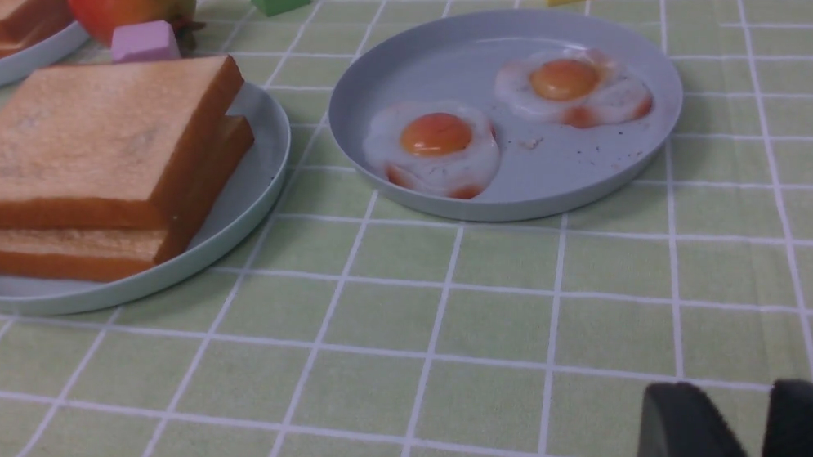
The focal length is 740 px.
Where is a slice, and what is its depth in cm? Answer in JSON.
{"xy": [87, 255], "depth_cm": 33.3}
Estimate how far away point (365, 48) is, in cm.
48.6
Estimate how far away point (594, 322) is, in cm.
30.2
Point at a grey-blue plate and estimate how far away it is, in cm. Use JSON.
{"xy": [439, 60], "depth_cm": 45.7}
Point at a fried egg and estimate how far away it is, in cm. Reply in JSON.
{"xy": [431, 146], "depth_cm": 38.4}
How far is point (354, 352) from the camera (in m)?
0.302
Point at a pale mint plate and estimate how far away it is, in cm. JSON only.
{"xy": [21, 296], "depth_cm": 34.1}
